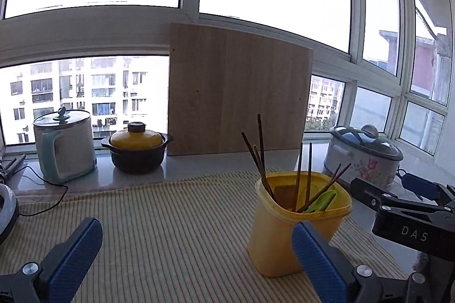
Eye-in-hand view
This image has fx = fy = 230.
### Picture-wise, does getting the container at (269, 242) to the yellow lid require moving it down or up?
up

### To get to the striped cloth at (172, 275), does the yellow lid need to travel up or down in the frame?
down

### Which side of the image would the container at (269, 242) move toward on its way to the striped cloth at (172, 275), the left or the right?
left

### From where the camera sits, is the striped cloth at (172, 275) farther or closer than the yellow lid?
closer

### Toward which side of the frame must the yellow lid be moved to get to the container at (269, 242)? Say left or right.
right

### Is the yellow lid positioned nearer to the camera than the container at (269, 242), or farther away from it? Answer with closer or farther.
farther

